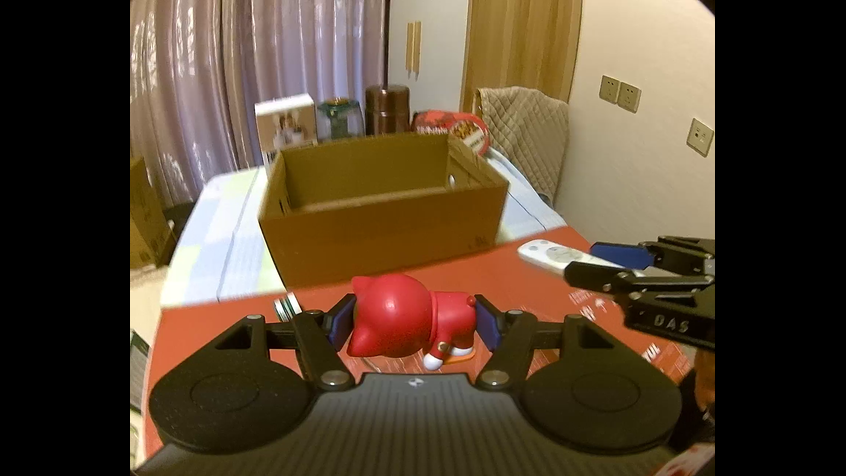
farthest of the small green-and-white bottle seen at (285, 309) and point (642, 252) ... The small green-and-white bottle seen at (285, 309).
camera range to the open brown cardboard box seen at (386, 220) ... 330 millimetres.
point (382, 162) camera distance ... 507 millimetres.
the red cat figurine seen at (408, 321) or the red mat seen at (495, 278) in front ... The red cat figurine.
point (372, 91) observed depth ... 564 millimetres.
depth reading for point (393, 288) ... 124 millimetres.
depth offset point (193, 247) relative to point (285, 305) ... 90 millimetres.
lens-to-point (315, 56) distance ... 1121 millimetres.
